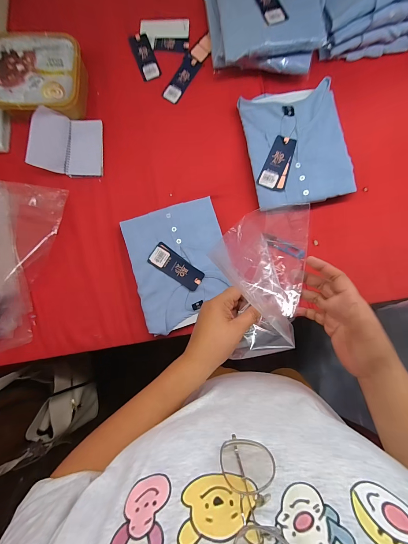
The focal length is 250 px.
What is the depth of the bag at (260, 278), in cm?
39.2
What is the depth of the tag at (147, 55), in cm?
62.4
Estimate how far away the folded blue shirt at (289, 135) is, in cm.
56.1
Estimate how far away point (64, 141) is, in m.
0.539
